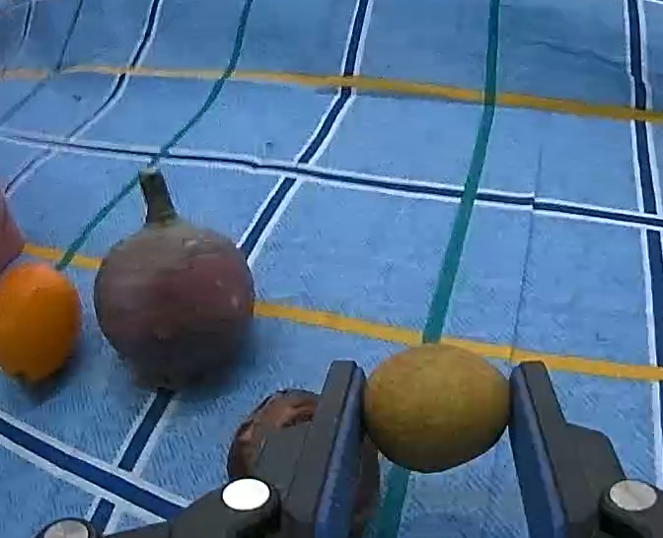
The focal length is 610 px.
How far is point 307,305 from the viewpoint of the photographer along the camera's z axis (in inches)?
8.21

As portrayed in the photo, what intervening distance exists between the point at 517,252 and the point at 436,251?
0.030 metres

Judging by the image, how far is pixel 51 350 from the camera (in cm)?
18.7

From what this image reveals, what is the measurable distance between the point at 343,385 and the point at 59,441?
115 mm

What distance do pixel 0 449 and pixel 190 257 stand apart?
9.5cm

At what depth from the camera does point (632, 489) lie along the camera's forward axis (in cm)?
7.5

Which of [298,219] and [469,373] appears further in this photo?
[298,219]

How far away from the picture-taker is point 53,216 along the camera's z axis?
268 millimetres

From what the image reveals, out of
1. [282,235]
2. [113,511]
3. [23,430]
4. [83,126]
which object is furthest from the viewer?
[83,126]

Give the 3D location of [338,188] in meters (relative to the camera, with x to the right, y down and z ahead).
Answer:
(0.003, -0.034, 0.256)

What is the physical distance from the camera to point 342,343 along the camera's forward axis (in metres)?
0.194

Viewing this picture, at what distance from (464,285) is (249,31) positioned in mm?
229

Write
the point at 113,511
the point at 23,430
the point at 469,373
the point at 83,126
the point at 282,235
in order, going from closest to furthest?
the point at 469,373 < the point at 113,511 < the point at 23,430 < the point at 282,235 < the point at 83,126

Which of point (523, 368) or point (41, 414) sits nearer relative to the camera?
point (523, 368)

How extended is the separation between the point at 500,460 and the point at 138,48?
347 mm

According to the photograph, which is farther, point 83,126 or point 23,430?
point 83,126

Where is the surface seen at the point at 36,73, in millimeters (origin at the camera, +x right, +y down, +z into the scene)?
(-231, -142, 407)

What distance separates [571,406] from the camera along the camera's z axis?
0.536 ft

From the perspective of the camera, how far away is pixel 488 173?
0.828 feet

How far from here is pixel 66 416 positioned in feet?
0.598

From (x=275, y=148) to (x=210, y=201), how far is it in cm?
4.6

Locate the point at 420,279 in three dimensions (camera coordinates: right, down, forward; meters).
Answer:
(0.031, 0.004, 0.211)

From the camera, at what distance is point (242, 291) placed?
180 mm
